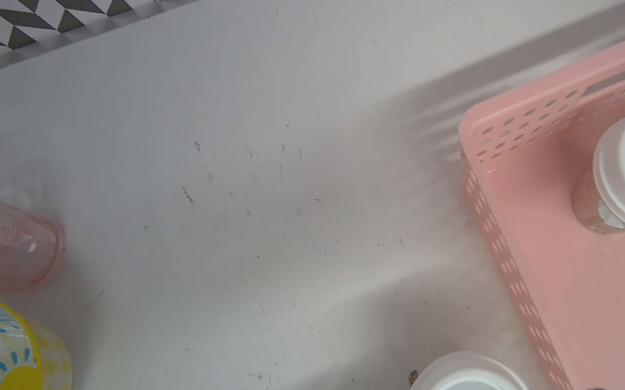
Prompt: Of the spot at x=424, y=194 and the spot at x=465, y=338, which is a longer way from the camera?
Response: The spot at x=424, y=194, I'd say.

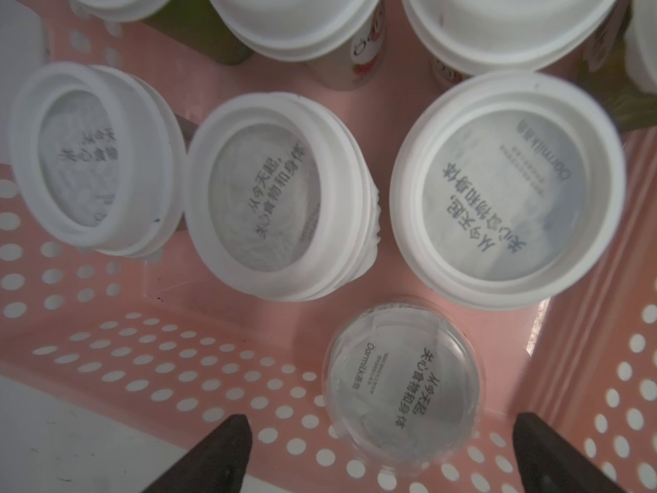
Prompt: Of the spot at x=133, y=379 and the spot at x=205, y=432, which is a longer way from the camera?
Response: The spot at x=133, y=379, I'd say.

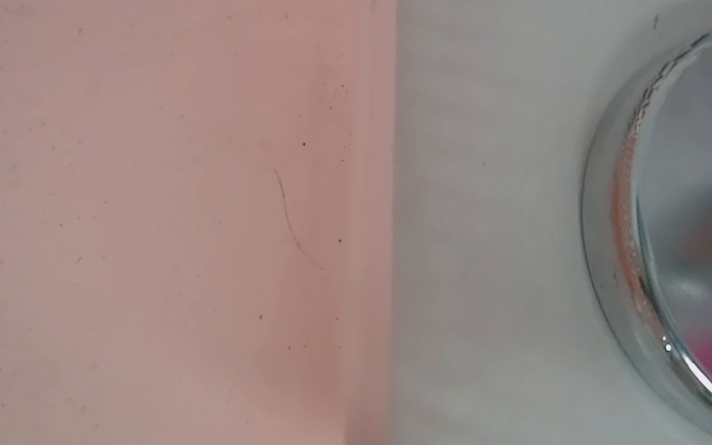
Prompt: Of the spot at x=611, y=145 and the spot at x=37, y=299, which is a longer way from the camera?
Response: The spot at x=611, y=145, I'd say.

